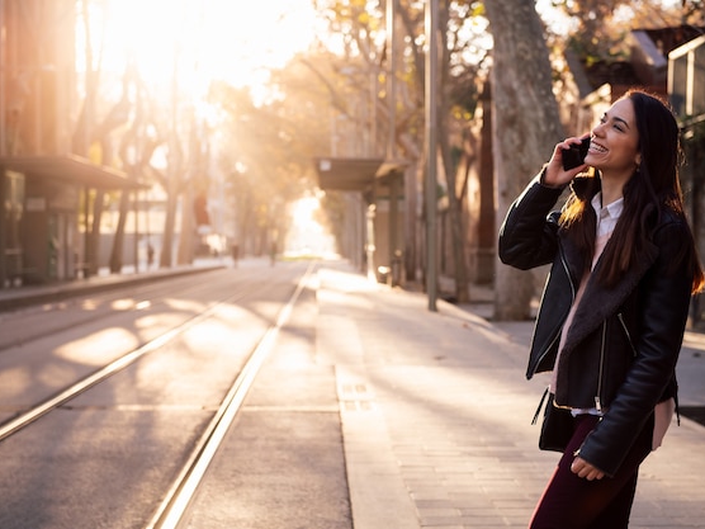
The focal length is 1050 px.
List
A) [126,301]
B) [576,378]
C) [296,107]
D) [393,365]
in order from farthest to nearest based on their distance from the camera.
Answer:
1. [296,107]
2. [126,301]
3. [393,365]
4. [576,378]

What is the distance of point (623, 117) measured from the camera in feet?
9.18

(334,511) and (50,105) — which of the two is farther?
(50,105)

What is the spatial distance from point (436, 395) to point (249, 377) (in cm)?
216

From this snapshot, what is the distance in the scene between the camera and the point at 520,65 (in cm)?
1201

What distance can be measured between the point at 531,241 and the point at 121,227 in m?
35.7

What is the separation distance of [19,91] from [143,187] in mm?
4526

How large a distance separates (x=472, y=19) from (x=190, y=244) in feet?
114

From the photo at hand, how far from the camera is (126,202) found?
122 feet

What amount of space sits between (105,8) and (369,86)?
8.76 m

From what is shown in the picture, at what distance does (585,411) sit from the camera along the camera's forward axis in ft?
9.22

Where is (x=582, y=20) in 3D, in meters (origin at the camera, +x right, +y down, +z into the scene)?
(5.42, -5.73, 24.67)

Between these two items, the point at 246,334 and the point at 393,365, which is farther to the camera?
the point at 246,334

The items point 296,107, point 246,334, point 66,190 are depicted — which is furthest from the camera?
point 296,107

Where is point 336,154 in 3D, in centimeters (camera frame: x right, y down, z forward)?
(-73, -510, 4864)

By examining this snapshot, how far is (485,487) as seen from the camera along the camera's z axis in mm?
5335

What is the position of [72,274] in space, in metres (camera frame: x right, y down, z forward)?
(-8.04, 0.29, 30.35)

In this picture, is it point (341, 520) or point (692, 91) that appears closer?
point (341, 520)

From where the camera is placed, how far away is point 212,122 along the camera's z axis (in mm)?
51668

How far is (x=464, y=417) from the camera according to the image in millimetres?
7442

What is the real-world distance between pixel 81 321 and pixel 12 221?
1083 cm

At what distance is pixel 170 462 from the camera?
6309 millimetres

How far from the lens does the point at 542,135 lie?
11.4m
